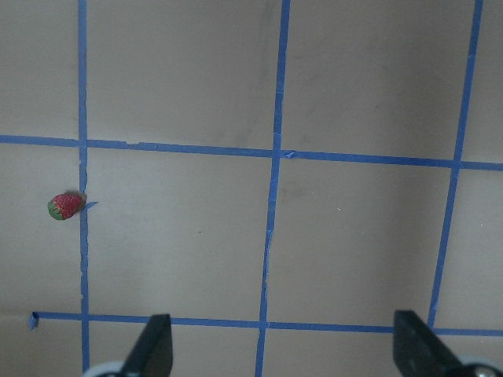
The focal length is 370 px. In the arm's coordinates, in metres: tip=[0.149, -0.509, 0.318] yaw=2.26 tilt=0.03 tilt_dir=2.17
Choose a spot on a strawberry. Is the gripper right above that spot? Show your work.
Strawberry: at (64, 206)
Going straight down, the gripper lands at: (256, 208)
Error right in the image ≈ -0.235 m
Error up in the image ≈ 0.014 m
Image right, in the arm's axes = (cos(yaw), sin(yaw)) = (cos(2.26), sin(2.26)) = (-0.636, 0.772)
Image up, in the arm's axes = (-sin(yaw), cos(yaw)) = (-0.772, -0.636)
Move = error right * image right + error up * image up = -0.235 * (-0.636, 0.772) + 0.014 * (-0.772, -0.636) = (0.139, -0.190) m
Goal = tip + move = (0.149, -0.509) + (0.139, -0.190) = (0.288, -0.699) m
Distance to move = sqrt(0.139^2 + (-0.190)^2) = 0.235 m
Lined up (within 0.02 m)? 0.235 >= 0.02, so no
